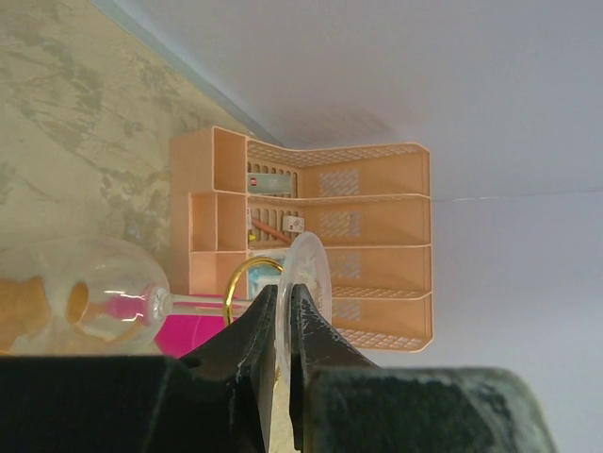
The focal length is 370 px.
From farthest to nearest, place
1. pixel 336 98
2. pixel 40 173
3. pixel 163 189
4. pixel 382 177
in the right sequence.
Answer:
1. pixel 382 177
2. pixel 336 98
3. pixel 163 189
4. pixel 40 173

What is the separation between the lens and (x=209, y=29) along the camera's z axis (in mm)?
488

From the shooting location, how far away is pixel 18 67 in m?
0.367

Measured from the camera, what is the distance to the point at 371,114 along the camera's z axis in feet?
2.027

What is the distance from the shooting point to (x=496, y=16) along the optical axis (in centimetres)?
40.6

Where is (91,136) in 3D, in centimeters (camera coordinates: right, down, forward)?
(-25.2, -11.0, 42.6)

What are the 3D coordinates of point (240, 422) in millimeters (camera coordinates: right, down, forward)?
(-12, 34, 64)

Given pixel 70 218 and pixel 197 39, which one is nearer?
pixel 70 218

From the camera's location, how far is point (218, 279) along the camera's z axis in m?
0.543

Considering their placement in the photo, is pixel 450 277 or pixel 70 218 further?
pixel 450 277

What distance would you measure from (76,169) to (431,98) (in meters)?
0.492

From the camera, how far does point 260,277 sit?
605 mm

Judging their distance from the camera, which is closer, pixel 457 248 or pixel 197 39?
pixel 197 39

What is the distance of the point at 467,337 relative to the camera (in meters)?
0.791

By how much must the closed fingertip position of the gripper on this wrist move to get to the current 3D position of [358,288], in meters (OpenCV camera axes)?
(0.107, 0.086, 0.545)

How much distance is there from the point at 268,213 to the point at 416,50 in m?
0.361

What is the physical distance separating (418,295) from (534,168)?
0.351 meters

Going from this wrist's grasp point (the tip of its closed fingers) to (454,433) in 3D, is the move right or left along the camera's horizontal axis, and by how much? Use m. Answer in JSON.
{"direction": "right", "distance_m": 0.020}

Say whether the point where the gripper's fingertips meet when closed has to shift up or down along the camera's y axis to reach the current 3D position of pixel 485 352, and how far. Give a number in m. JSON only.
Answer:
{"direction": "down", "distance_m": 0.234}

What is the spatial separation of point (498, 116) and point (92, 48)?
57.3cm

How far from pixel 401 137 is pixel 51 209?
1.807ft

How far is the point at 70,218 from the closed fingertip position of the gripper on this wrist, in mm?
364

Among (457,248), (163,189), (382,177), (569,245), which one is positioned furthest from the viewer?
(457,248)

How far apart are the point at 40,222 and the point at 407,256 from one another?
0.530 meters

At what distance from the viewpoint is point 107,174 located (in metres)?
0.441

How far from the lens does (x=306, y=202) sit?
0.697 m

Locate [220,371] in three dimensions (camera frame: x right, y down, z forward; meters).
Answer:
(-0.015, 0.025, 0.066)
